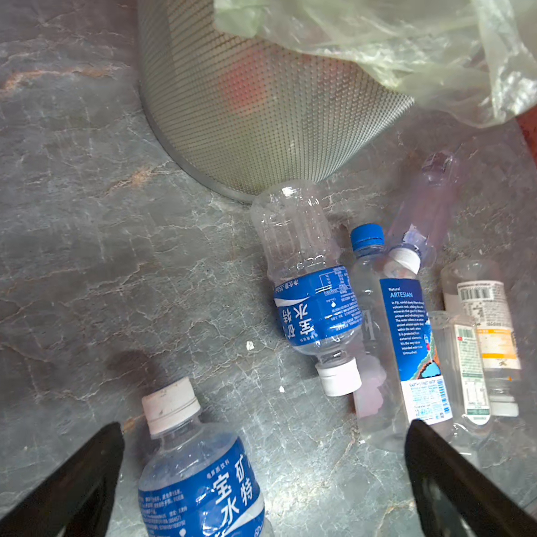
Question: If the image were rotated 90 degrees counterclockwise, would the white-labelled bottle at (x=471, y=278) be above or below the blue-labelled bottle at (x=313, y=293)?
Answer: above

Question: After turning the image 90 degrees clockwise, is the white-labelled bottle at (x=471, y=278) below or above the white cap at (x=170, y=405)?
Answer: below

Question: Would the blue-labelled bottle at (x=313, y=293) have to move rightward in the image to sit directly above or below the white cap at (x=170, y=405)?
Answer: no

Question: A list sorted from nearest to farthest from the camera puts the white-labelled bottle at (x=471, y=278) before the white cap at (x=170, y=405). Is that order correct or wrong?
Answer: wrong

Question: To bring the camera into contact with one of the white-labelled bottle at (x=471, y=278) or the blue-labelled bottle at (x=313, y=293), which needs less travel?
Answer: the blue-labelled bottle

